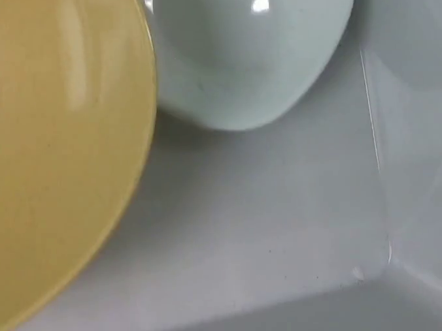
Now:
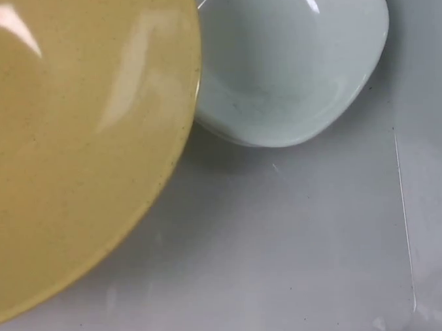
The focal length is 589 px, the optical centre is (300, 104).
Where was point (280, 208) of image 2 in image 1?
[256, 187]
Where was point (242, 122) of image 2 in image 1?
[208, 106]
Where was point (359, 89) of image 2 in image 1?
[328, 58]
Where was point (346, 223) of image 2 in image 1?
[323, 195]
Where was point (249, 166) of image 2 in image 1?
[221, 149]
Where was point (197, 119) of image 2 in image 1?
[161, 108]
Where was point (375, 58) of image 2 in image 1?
[343, 24]
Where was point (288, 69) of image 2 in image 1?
[251, 42]
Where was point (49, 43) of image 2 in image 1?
out of view
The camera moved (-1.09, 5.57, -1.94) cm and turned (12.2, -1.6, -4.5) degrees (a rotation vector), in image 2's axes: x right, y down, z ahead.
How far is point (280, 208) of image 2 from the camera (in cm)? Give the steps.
Match in image 1: (256, 187)
Lens distortion: small
With the camera's turn undone = (256, 187) rotated by (-12.2, 1.6, 4.5) degrees = (259, 317)
Shift in y = 317 − 208 = 109 px
Pixels from centre = 317 − 104 = 213 px
Depth = (focal length × move down − pixels from centre × move ahead) / shift = (589 × 5.57 − 213 × (-1.94)) / 109 = (3280.73 − (-413.22)) / 109 = 3693.95 / 109 = 33.9 cm
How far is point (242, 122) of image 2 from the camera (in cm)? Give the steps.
Match in image 1: (208, 106)
Lens distortion: small
With the camera's turn undone = (208, 106) rotated by (-12.2, 1.6, 4.5) degrees = (218, 226)
Shift in y = 226 − 122 = 104 px
Pixels from centre = 226 − 104 = 122 px
Depth = (focal length × move down − pixels from centre × move ahead) / shift = (589 × 5.57 − 122 × (-1.94)) / 104 = (3280.73 − (-236.68)) / 104 = 3517.41 / 104 = 33.8 cm
